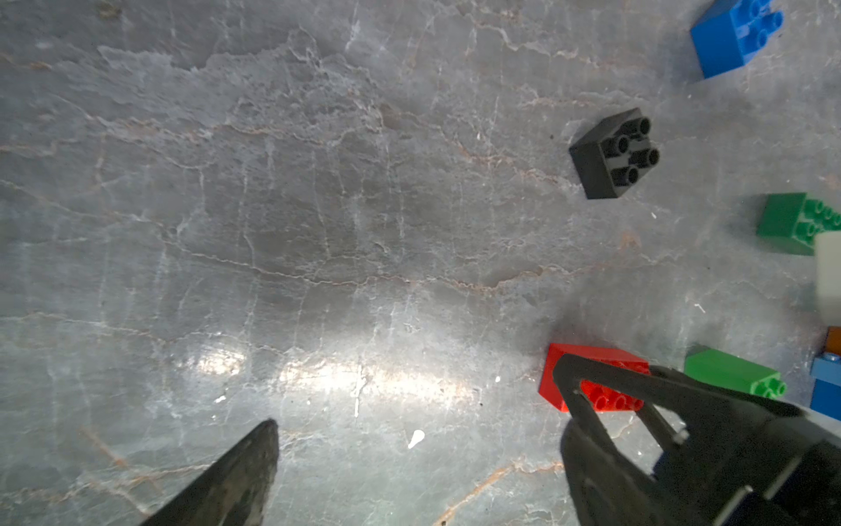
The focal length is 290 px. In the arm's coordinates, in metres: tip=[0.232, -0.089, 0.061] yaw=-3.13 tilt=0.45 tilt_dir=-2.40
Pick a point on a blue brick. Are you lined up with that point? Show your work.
Blue brick: pixel (734, 30)
Spot straight below the gripper: (380, 355)
Error right in the image ≈ 0.200 m
Error up in the image ≈ 0.158 m
Image right, in the arm's axes = (cos(yaw), sin(yaw)) = (cos(-3.13), sin(-3.13)) = (-1.000, -0.012)
Image up, in the arm's axes = (-sin(yaw), cos(yaw)) = (0.012, -1.000)
Move = error right × image right + error up × image up = 0.200 × (-1.000, -0.012) + 0.158 × (0.012, -1.000) = (-0.198, -0.160) m
Goal = tip + move = (0.232, -0.089) + (-0.198, -0.160) = (0.034, -0.249) m
Length of the move = √((-0.198)² + (-0.160)²) = 0.255 m
Lined up (within 0.02 m)? 0.255 ≥ 0.02, so no
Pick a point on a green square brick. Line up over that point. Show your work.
Green square brick: pixel (714, 367)
Spot straight below the gripper: (380, 355)
Error right in the image ≈ 0.241 m
Error up in the image ≈ -0.041 m
Image right, in the arm's axes = (cos(yaw), sin(yaw)) = (cos(-3.13), sin(-3.13)) = (-1.000, -0.012)
Image up, in the arm's axes = (-sin(yaw), cos(yaw)) = (0.012, -1.000)
Move = error right × image right + error up × image up = 0.241 × (-1.000, -0.012) + (-0.041) × (0.012, -1.000) = (-0.241, 0.038) m
Goal = tip + move = (0.232, -0.089) + (-0.241, 0.038) = (-0.009, -0.051) m
Length of the move = √((-0.241)² + 0.038²) = 0.244 m
Lined up before moving (within 0.02 m)? 0.244 ≥ 0.02, so no
